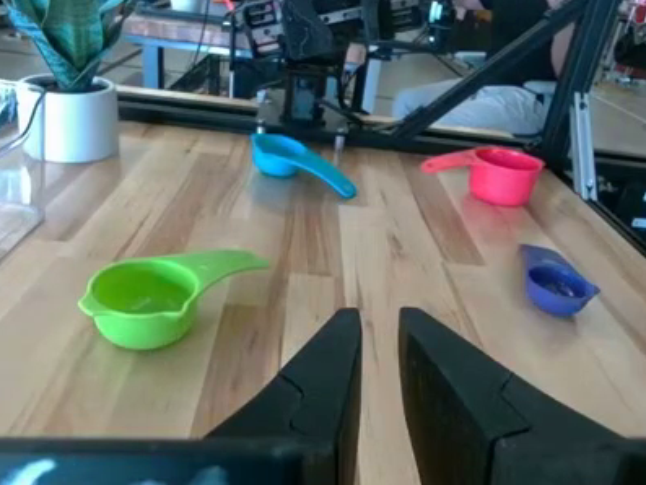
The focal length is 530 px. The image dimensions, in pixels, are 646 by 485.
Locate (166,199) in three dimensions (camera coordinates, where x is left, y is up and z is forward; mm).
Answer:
(152, 42, 518)

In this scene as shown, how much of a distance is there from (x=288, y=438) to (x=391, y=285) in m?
0.374

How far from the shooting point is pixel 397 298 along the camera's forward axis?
410 mm

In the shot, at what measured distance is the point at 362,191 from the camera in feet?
1.953

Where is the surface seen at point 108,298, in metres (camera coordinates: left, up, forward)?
(0.133, -0.035, 0.329)

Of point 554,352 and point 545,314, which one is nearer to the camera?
point 554,352

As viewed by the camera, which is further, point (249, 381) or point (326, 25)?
point (326, 25)

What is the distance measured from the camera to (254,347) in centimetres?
34.1

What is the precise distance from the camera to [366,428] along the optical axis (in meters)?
0.290

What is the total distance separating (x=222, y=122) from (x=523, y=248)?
1.412ft

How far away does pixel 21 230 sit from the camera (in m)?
0.434

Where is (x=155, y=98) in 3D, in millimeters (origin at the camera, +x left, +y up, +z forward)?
(240, 206, 759)

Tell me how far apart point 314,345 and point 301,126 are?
65.2 cm

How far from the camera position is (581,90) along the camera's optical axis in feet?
2.311

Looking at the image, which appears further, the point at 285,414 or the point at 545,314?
the point at 545,314

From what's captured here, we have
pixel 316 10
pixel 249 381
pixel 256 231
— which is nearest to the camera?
pixel 249 381

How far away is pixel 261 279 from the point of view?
41.3 centimetres

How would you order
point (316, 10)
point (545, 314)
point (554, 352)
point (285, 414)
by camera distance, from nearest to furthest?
1. point (285, 414)
2. point (554, 352)
3. point (545, 314)
4. point (316, 10)

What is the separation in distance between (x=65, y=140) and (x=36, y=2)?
0.434 ft

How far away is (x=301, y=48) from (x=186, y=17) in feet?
4.570

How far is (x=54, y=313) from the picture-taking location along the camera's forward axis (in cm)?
34.8

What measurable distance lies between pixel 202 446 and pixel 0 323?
356 mm

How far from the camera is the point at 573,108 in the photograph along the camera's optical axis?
712 mm
